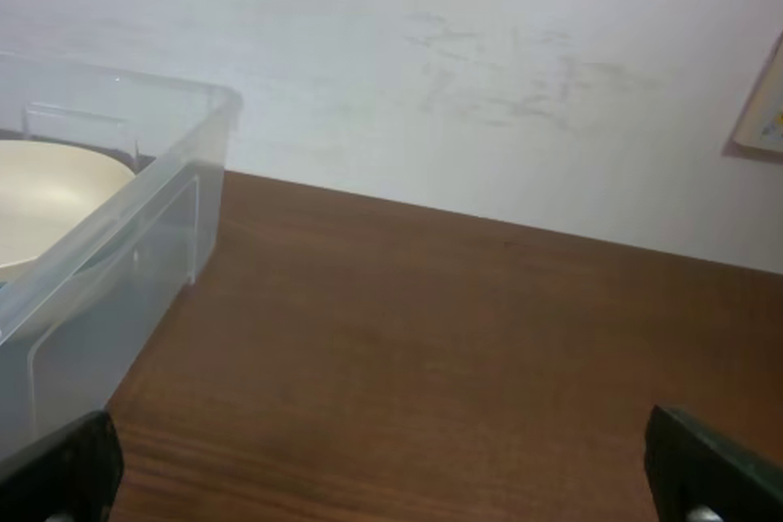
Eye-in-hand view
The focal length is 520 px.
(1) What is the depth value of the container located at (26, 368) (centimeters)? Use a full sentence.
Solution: The container located at (26, 368) sits 20.2 cm from the camera.
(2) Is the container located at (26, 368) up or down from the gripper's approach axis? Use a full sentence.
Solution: For pointing at the container located at (26, 368), the required vertical shift in the end effector's frame is down.
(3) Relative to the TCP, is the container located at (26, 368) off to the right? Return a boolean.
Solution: False
